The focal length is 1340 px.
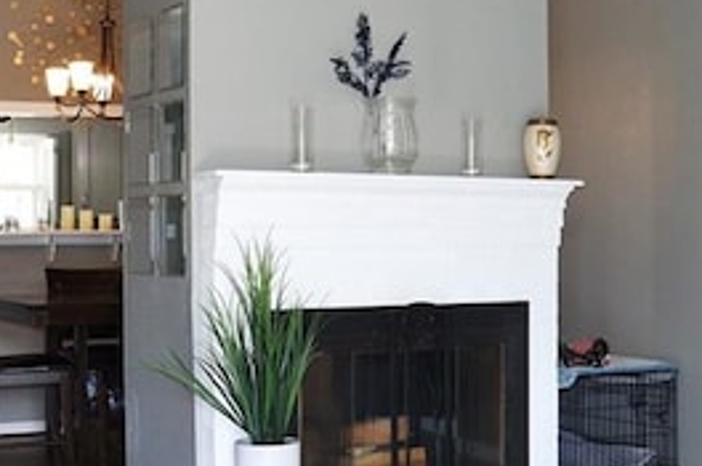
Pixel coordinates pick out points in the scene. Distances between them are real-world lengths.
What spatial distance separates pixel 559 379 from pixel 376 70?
1.51 m

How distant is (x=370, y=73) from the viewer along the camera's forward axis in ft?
16.5

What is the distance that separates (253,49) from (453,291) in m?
1.18

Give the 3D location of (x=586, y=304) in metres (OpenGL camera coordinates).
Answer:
(1.12, -0.34, -6.28)

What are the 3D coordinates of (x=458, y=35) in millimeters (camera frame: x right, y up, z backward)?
(429, 781, -5298)

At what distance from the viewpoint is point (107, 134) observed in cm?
865

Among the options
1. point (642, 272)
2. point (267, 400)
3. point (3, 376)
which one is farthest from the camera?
point (3, 376)

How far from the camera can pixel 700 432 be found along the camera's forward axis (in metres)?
5.60

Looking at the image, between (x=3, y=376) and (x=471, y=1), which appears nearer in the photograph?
(x=471, y=1)

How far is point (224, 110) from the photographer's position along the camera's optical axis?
483cm

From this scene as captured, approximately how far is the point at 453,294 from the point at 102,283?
2.13 meters

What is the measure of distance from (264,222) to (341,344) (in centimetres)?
54

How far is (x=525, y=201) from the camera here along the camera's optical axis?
5213mm

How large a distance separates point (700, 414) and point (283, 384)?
2029 mm

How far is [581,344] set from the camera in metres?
5.97

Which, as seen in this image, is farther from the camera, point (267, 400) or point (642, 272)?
point (642, 272)

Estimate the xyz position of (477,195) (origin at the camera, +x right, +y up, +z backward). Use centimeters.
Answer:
(48, 14, -509)

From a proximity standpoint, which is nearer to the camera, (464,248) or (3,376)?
(464,248)

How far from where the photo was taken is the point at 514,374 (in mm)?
5300

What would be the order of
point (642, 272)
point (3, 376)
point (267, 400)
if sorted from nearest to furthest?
1. point (267, 400)
2. point (642, 272)
3. point (3, 376)

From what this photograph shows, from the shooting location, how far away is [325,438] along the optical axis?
4893 millimetres

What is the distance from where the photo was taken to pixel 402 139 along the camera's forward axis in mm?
4972

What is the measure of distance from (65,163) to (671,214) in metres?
4.16
